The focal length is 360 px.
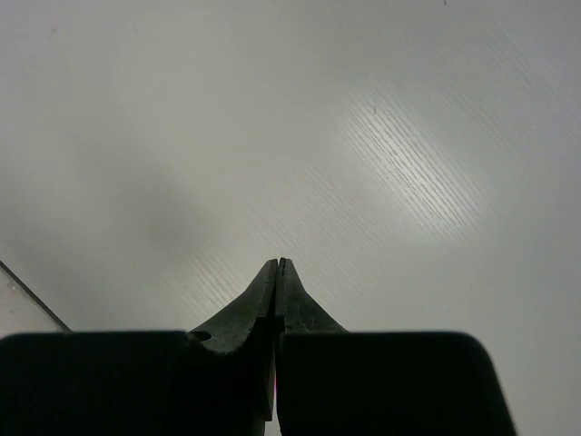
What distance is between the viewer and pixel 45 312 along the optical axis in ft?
1.123

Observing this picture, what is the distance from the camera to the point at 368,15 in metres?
0.300

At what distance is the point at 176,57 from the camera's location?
12.17 inches

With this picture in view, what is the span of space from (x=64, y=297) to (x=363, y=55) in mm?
354

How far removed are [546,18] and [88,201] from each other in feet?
1.402

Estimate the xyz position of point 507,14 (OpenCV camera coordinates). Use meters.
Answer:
(0.180, -0.173, 0.296)

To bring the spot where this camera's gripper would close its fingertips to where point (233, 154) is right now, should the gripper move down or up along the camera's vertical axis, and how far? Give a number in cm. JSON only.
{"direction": "up", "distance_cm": 7.7}

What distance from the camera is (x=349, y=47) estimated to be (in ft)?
0.997

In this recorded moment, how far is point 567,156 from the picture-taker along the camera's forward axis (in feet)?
1.014

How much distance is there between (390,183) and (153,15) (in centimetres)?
25.1

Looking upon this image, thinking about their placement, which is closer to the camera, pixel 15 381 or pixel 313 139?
pixel 15 381

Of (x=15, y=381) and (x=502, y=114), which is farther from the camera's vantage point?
(x=502, y=114)

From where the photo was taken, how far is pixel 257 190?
321mm

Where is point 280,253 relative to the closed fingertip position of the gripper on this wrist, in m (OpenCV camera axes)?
(-0.006, 0.011, 0.178)

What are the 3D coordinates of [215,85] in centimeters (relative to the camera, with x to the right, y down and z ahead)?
(-6.7, -11.7, 31.1)

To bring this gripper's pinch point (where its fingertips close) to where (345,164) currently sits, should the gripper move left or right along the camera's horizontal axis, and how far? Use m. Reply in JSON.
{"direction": "right", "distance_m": 0.052}

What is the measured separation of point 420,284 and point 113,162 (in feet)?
0.986

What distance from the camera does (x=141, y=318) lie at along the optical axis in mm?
340

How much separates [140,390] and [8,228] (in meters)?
0.395

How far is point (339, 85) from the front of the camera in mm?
308

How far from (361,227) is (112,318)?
0.251 m

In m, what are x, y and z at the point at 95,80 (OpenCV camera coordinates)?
(-0.174, -0.124, 0.314)

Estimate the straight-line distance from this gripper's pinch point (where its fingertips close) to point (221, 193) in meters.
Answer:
0.188

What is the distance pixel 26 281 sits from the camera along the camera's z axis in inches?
13.35
